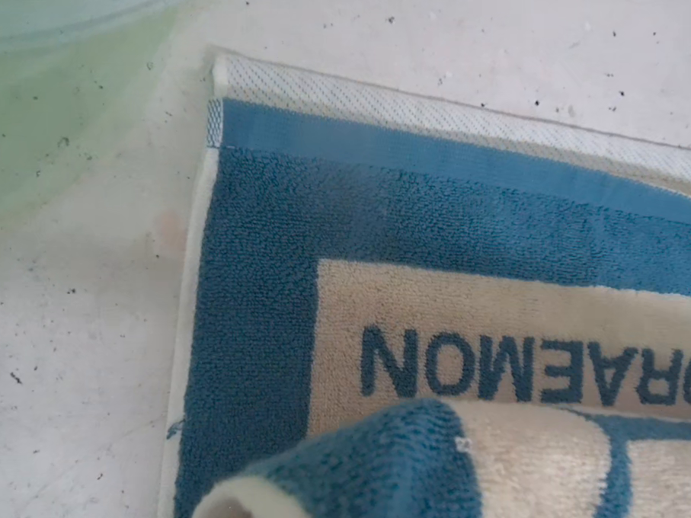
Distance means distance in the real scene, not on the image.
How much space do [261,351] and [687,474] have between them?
0.483ft

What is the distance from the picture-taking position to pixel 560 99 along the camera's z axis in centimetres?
25.0

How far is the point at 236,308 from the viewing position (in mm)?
202

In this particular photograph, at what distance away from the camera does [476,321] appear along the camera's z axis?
22.2cm

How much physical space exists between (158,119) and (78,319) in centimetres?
7.6

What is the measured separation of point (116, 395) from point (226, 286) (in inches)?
2.14

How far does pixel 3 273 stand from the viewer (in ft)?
0.616

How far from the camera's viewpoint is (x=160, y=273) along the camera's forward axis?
200mm

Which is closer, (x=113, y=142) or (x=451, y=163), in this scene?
(x=113, y=142)

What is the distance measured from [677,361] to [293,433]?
0.190m

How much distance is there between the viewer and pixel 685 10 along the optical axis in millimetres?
274

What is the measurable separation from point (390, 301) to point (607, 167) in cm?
13.3

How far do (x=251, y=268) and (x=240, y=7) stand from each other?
100mm

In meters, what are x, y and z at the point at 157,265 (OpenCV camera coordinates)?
(-0.071, 0.003, 0.200)

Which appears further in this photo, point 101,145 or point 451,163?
point 451,163

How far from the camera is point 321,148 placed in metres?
0.216

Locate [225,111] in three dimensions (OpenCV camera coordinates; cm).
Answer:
(-4.7, -5.4, 20.9)

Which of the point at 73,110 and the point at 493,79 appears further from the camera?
the point at 493,79

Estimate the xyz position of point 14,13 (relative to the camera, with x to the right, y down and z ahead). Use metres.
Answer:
(-0.119, -0.083, 0.196)

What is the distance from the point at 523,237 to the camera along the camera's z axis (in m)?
0.233

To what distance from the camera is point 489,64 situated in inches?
9.51
